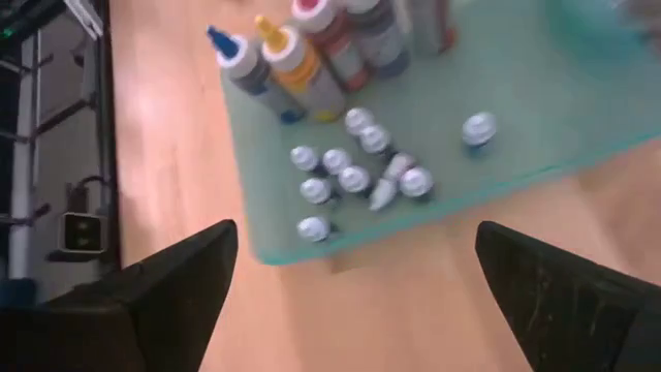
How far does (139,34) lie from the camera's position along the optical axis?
452 mm

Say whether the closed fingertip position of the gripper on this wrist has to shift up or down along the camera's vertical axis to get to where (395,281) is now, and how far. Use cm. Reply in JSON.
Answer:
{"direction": "down", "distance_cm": 5.3}

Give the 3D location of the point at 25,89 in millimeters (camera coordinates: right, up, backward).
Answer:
(-459, 147, -500)

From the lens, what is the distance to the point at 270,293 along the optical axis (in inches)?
11.38

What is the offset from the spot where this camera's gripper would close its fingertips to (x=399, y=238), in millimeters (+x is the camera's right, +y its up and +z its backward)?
(43, -21, -150)

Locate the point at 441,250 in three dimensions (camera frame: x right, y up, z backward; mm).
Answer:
(82, -46, -246)

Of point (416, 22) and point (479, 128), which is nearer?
point (479, 128)

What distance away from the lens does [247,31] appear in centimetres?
37.3

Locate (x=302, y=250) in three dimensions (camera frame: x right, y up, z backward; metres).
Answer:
(-0.024, -0.054, -0.287)

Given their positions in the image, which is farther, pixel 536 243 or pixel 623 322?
pixel 536 243

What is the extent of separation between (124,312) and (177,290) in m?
0.016

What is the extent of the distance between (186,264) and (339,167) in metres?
0.178

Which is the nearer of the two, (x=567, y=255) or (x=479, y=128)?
(x=567, y=255)

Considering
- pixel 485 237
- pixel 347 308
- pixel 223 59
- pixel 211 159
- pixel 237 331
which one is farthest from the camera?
pixel 211 159

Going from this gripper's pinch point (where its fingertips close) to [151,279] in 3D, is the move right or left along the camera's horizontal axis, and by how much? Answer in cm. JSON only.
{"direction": "left", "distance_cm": 4.7}

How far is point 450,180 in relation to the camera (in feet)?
0.833

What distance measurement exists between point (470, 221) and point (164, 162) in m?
0.319

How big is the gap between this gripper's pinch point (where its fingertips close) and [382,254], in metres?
0.159

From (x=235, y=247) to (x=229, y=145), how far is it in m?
0.254

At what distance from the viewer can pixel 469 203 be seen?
9.68 inches

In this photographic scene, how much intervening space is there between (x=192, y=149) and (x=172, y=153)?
28 millimetres

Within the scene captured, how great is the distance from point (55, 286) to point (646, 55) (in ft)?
1.878

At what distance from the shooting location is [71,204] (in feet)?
1.294

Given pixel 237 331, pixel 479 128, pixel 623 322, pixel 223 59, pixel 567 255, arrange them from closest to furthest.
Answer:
pixel 623 322 < pixel 567 255 < pixel 479 128 < pixel 223 59 < pixel 237 331

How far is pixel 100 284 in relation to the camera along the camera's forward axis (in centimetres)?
6.6

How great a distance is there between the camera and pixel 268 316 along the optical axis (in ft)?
0.935

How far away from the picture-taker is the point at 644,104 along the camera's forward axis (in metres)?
0.218
